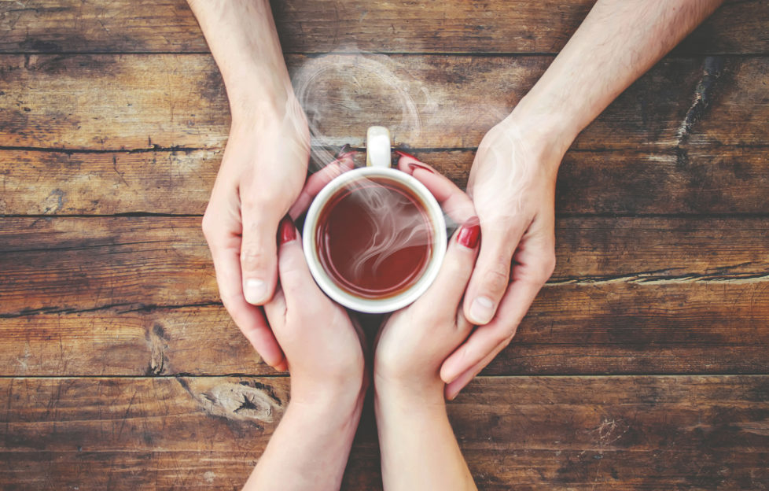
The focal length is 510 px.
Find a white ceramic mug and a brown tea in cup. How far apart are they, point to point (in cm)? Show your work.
White ceramic mug: at (362, 175), depth ≈ 28.1 cm
Brown tea in cup: at (373, 238), depth ≈ 32.5 cm
Gap in the image plane ≈ 3.4 cm
Depth gap = 32.5 - 28.1 = 4.4 cm
Total distance = √(gap in the image plane² + depth gap²) = √(3.4² + 4.4²) = 5.6 cm
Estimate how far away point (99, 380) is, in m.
0.35
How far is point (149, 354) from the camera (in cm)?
35.0
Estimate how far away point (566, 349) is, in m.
0.35
